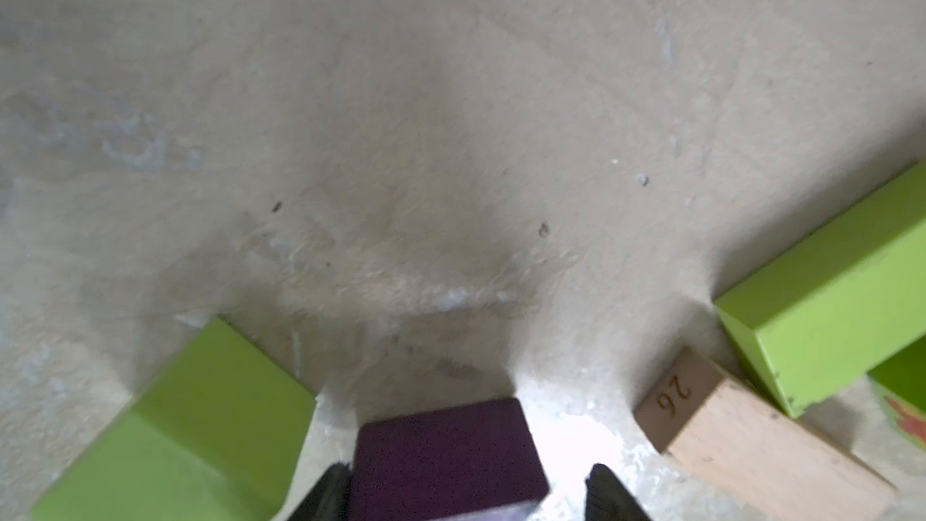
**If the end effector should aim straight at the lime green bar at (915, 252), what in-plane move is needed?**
right 97 millimeters; up 46 millimeters

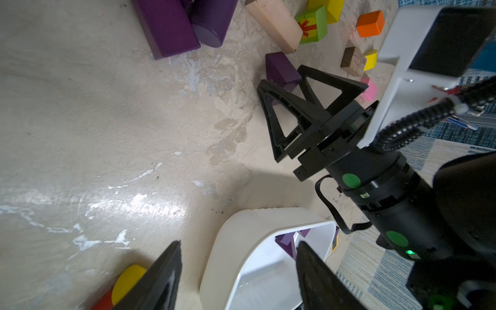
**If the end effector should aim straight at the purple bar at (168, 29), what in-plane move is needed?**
left 48 millimeters; up 103 millimeters

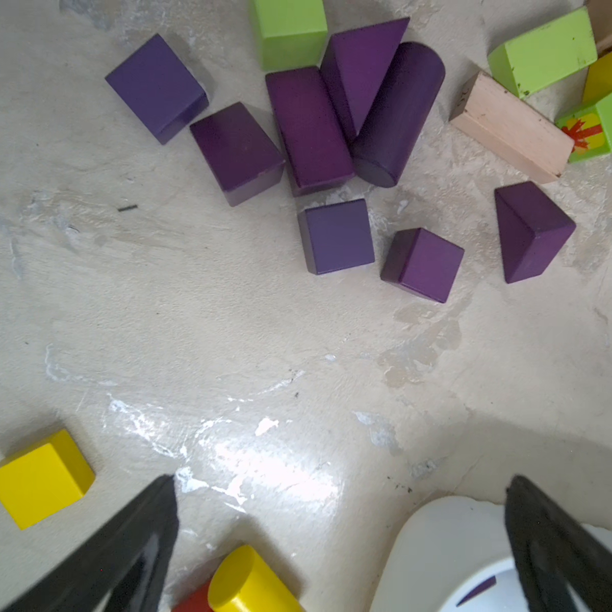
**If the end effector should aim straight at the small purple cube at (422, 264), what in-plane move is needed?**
right 41 millimeters; up 22 millimeters

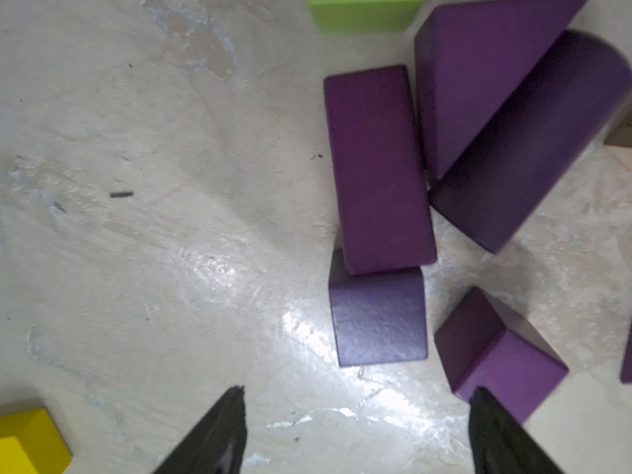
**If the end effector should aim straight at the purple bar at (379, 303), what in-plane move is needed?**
right 6 millimeters; up 19 millimeters

